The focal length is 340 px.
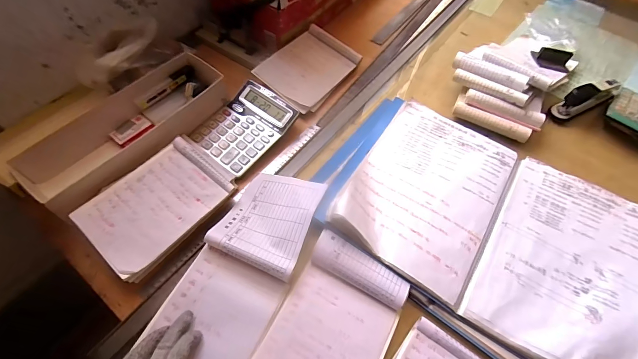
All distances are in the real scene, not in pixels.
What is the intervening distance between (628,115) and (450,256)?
0.465 meters

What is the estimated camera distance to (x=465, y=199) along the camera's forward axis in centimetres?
52.7

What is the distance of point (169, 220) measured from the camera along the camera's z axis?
489 mm

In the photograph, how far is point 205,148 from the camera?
582 mm

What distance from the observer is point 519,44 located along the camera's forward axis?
74.2 cm

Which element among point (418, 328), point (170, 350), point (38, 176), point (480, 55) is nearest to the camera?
point (170, 350)

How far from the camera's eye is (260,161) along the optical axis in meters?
0.590

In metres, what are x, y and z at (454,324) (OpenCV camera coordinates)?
(0.178, 0.192, 0.454)

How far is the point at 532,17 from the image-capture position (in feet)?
2.618

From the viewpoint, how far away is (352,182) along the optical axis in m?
0.519

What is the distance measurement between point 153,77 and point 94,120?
127mm

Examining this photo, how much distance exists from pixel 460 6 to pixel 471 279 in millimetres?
695

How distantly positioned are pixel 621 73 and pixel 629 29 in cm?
16.6

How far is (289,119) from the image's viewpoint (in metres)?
0.611

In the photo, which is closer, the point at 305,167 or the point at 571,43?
the point at 305,167

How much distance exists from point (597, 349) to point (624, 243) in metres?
0.179

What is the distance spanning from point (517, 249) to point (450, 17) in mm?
594

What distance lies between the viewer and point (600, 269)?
0.489 metres

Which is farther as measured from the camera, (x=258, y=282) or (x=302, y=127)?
(x=302, y=127)

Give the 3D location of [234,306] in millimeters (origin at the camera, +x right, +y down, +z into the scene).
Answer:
(-114, 171, 451)

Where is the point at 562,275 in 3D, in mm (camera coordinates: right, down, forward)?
(340, 134, 483)

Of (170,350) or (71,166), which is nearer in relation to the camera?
(170,350)

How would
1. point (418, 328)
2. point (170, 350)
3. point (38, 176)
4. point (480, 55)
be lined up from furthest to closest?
point (480, 55) → point (38, 176) → point (418, 328) → point (170, 350)
